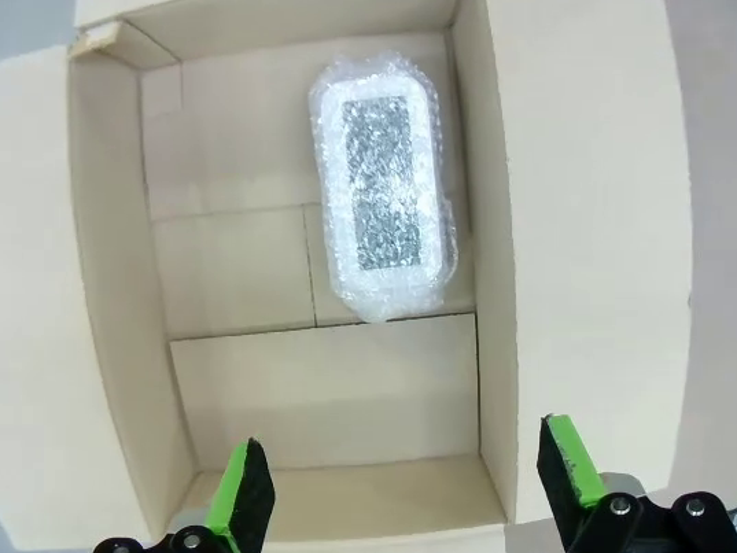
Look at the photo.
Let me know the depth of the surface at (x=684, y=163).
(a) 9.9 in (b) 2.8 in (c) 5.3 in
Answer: a
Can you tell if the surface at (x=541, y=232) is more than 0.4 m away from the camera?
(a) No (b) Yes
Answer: a
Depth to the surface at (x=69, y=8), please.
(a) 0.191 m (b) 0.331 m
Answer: b
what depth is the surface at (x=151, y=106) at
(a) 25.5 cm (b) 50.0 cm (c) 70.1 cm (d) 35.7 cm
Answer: d
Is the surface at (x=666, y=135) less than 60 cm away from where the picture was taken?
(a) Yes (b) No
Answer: a
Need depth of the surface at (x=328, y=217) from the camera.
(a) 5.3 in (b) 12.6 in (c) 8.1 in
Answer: b
